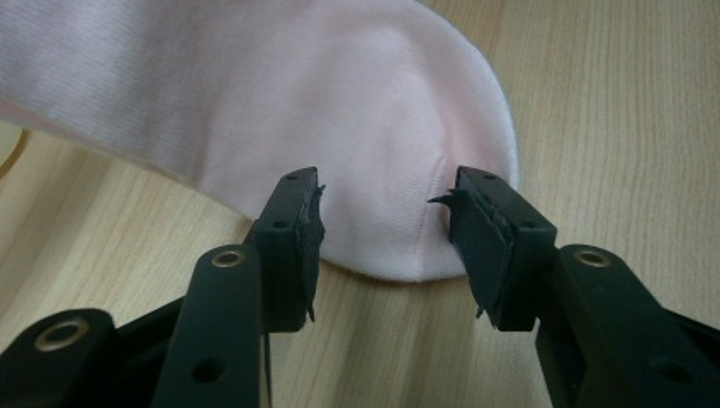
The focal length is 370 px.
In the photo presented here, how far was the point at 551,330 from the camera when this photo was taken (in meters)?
0.067

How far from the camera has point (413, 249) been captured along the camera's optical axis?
0.317ft

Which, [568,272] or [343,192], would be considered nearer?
[568,272]

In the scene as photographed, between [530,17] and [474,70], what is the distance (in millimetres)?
63

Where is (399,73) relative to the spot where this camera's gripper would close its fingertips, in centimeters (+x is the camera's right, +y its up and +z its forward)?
(0.2, 4.2, 0.0)

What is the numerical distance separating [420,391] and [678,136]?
11.6 centimetres

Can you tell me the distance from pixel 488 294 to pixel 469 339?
0.030m

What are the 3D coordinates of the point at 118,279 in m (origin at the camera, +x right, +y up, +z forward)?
(-0.076, -0.023, 0.114)

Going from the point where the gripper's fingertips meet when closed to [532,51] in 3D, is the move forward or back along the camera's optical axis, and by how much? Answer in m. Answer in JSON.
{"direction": "forward", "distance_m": 0.025}

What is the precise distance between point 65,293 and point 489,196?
12.8 cm

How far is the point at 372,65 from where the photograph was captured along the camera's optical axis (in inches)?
4.52

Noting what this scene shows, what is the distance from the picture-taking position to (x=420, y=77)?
11.0 centimetres

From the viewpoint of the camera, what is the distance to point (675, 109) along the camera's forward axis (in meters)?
0.123

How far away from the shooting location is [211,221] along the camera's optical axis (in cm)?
12.0

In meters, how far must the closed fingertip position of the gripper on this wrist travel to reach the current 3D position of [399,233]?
0.016

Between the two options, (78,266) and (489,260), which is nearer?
(489,260)

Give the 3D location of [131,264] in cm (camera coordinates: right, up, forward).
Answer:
(-7.2, -1.9, 11.6)

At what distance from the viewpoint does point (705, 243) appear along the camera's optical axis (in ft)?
0.346

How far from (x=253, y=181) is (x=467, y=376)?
79mm

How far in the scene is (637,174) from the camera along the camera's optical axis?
0.379 ft

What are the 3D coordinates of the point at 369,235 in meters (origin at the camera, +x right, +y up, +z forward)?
(0.002, -0.008, 0.099)

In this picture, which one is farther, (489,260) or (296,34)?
(296,34)

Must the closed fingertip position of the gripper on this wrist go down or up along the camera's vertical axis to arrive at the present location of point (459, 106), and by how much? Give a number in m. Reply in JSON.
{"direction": "up", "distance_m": 0.030}

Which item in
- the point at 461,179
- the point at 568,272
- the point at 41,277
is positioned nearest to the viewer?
the point at 568,272

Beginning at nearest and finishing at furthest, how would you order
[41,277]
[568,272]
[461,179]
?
[568,272]
[461,179]
[41,277]

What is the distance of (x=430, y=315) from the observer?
10.2 centimetres

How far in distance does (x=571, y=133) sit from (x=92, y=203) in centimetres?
16.5
